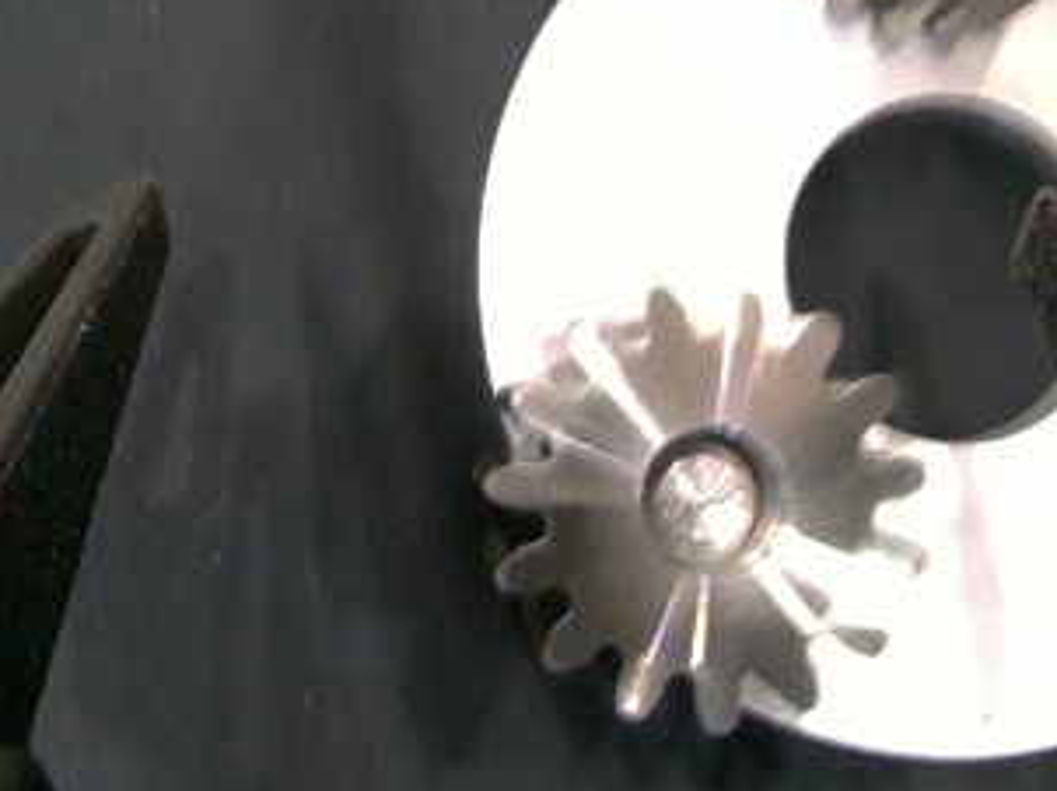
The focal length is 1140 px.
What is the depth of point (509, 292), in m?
0.165
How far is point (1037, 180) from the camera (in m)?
0.179
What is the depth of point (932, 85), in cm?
17.3
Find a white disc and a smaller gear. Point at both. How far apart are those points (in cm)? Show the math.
White disc: at (691, 82), depth ≈ 17.0 cm
Smaller gear: at (698, 477), depth ≈ 12.6 cm
Difference across the image ≈ 5.1 cm
Depth difference = 17.0 − 12.6 = 4.4 cm
Distance = √(difference across the image² + depth difference²) = √(5.1² + 4.4²) = 6.7 cm
